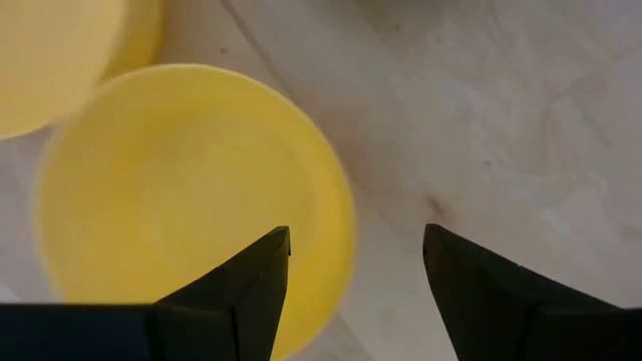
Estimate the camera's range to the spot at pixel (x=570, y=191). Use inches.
~6.1 inches.
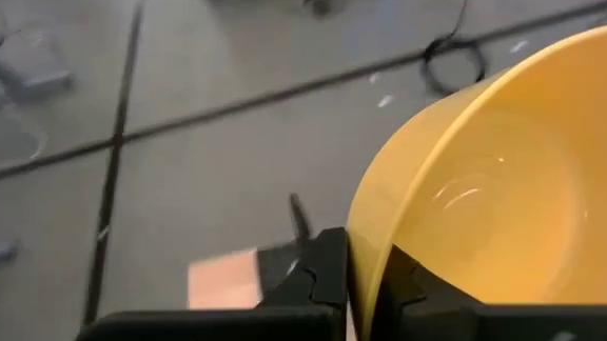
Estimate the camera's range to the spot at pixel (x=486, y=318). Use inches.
~1.4 inches.
